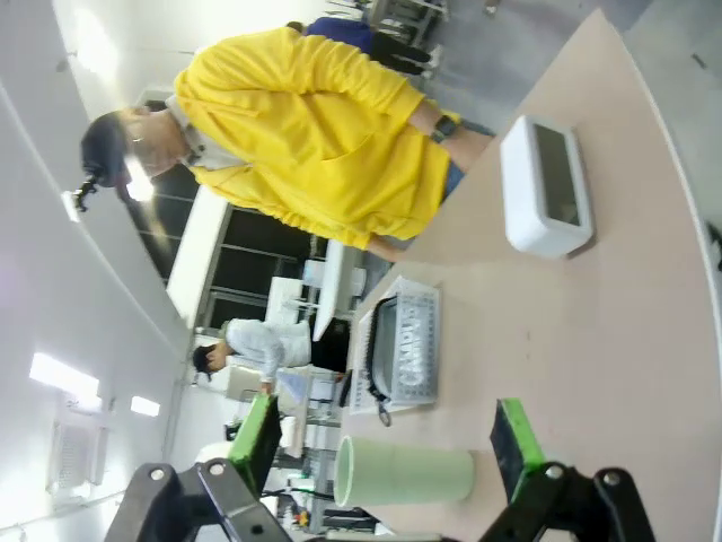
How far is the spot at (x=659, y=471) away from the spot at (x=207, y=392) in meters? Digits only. 5.895
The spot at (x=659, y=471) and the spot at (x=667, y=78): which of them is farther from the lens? spot at (x=667, y=78)
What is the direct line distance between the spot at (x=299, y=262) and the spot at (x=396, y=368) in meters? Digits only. 6.095
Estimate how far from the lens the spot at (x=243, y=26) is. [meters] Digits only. 3.413
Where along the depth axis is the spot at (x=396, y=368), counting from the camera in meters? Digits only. 0.607
